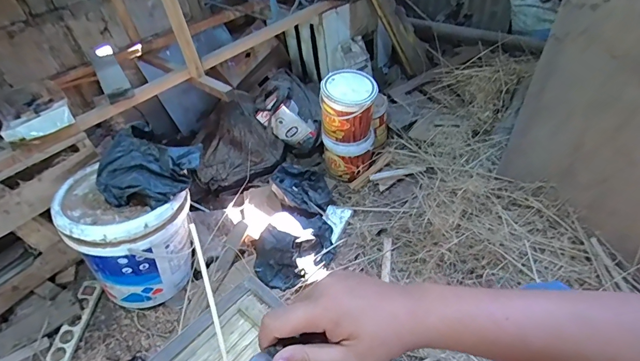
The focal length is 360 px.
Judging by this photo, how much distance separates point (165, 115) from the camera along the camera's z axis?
163.3cm

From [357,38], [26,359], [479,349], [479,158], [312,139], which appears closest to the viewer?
[479,349]

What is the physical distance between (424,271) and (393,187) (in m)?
0.355

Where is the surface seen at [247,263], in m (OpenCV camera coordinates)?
(-0.223, 0.254, 1.124)

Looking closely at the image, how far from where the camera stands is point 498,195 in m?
1.117

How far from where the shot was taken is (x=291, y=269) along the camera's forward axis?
1.053 metres

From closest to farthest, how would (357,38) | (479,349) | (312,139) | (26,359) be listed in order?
(479,349), (26,359), (312,139), (357,38)

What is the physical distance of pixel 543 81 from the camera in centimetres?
102.5

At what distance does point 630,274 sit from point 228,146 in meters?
1.331

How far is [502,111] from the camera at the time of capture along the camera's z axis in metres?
1.404

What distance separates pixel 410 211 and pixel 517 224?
1.006ft

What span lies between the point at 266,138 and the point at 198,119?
474mm

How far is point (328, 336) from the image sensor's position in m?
0.305

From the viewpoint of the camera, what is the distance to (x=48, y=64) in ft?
4.410

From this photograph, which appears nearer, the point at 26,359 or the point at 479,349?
the point at 479,349

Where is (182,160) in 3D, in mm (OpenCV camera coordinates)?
(-337, -49, 890)

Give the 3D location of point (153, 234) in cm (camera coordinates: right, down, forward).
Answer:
(-40.1, 12.9, 87.5)

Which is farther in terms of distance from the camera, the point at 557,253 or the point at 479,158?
the point at 479,158

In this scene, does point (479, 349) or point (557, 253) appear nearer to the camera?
point (479, 349)

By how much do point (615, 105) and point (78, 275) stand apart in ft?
5.154

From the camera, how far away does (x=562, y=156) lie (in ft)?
3.479

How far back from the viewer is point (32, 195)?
0.923m

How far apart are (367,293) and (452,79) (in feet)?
4.815
